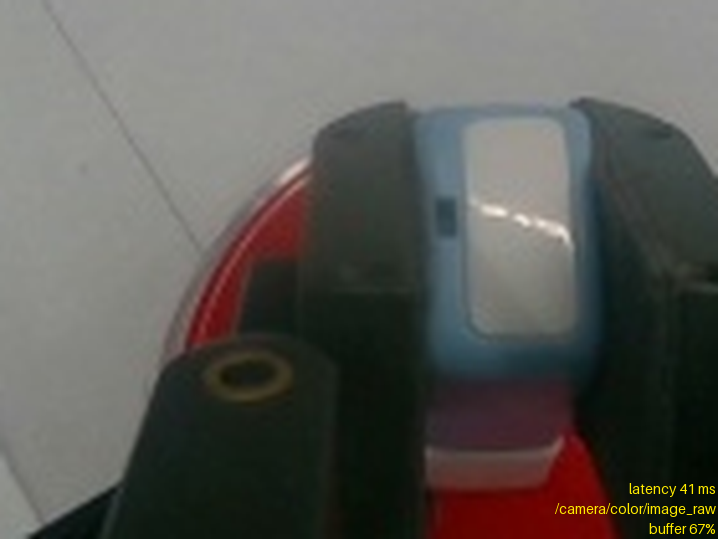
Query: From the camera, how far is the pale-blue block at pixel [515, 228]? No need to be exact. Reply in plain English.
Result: Depth: 89 millimetres.
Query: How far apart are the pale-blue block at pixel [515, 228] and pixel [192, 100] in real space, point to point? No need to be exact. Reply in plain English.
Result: Roughly 85 millimetres in a straight line.
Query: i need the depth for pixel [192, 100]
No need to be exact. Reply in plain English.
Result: That's 163 millimetres.
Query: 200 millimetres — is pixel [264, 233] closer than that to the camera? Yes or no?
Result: yes
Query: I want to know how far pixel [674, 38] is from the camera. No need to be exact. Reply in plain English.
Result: About 167 millimetres.
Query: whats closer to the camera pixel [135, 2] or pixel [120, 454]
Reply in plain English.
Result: Going with pixel [120, 454].
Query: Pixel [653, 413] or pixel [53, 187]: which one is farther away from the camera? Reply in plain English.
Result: Probably pixel [53, 187].
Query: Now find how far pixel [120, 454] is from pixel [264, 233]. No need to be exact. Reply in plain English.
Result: Around 36 millimetres.
